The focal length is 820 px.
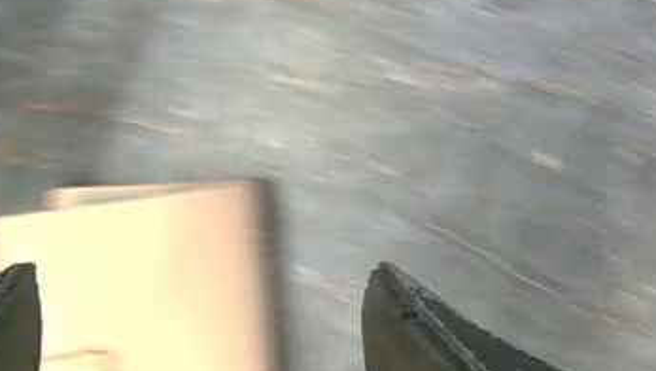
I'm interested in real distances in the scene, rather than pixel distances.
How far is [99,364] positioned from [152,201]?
4.9 centimetres

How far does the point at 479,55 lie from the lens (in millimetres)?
238

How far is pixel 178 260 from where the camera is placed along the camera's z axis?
236 millimetres

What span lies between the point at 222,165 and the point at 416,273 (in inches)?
2.71

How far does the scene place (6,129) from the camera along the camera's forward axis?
0.921ft

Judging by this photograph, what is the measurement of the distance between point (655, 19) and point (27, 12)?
0.196 meters

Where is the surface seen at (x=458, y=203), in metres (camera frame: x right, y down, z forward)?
(0.036, 0.005, 0.242)

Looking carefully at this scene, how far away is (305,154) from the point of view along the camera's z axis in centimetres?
25.3

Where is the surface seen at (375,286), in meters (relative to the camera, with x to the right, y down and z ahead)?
(0.007, 0.017, 0.140)

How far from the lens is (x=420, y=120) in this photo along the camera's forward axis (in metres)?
0.244

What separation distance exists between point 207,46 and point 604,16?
0.377 ft

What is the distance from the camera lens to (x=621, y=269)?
0.765 ft

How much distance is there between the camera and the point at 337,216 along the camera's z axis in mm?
252

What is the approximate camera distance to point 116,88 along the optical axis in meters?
0.268

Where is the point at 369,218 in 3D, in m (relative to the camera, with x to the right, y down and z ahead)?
(0.011, 0.010, 0.249)

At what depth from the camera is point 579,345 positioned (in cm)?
23.7
